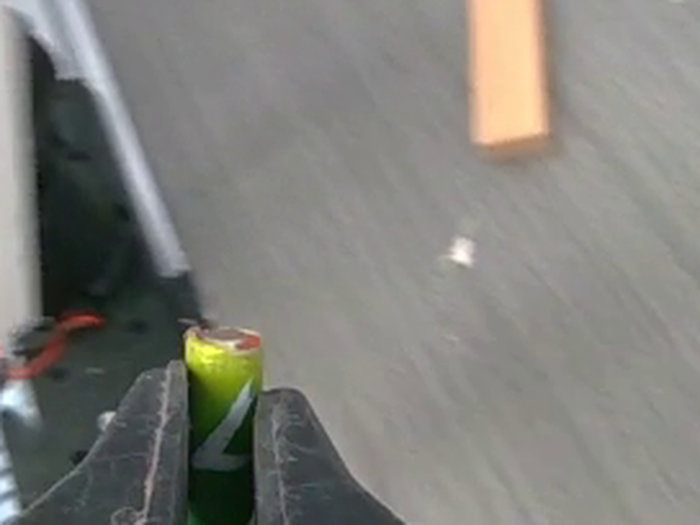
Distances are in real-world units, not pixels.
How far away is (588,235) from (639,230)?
1.8 centimetres

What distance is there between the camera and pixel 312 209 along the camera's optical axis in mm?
454

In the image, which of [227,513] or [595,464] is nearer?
[227,513]

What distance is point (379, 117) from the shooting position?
463 mm

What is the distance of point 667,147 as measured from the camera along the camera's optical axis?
0.409m

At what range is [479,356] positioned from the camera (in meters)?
0.398

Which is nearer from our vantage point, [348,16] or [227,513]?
[227,513]

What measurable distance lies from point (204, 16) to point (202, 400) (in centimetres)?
42.0

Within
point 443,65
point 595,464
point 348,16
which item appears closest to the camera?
point 595,464

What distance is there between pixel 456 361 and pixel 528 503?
0.058 metres

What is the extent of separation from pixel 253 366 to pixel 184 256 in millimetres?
337

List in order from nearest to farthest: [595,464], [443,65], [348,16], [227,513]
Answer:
[227,513], [595,464], [443,65], [348,16]

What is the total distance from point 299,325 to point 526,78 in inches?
5.00

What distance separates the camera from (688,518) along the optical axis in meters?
0.350

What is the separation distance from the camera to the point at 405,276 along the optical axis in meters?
0.424

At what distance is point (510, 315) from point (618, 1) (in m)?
0.137

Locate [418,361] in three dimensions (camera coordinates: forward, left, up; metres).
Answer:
(0.406, -0.024, -0.036)

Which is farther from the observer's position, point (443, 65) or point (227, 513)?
point (443, 65)

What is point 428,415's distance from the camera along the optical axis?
0.395 meters

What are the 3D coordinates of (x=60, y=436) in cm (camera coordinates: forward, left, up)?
(44.0, 11.7, -7.0)

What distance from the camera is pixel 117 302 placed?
1.492ft

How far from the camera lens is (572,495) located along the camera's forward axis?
36.5 centimetres

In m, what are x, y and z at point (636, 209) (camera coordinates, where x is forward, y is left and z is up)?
(0.402, -0.100, 0.018)
